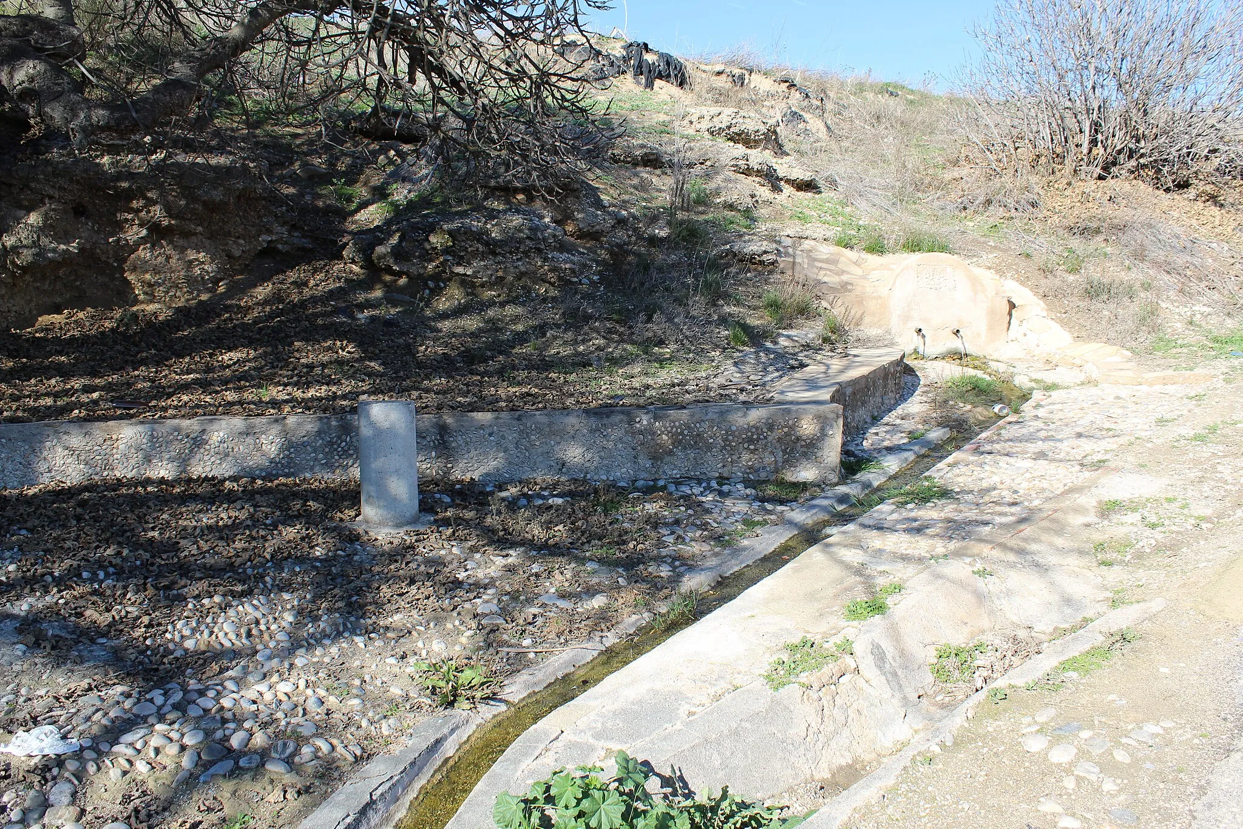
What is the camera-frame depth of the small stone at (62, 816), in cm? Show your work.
Edge pixels: (43, 817), (81, 814)
Actual size parallel to the image plane ≈ 11.1 cm
Size in the image = √((81 - 43)² + (817 - 814)²) = 38 px
Focal length ≈ 830 px
Depth = focal length · actual size / size in the image = 830 · 11.1 / 38 = 242.4 cm
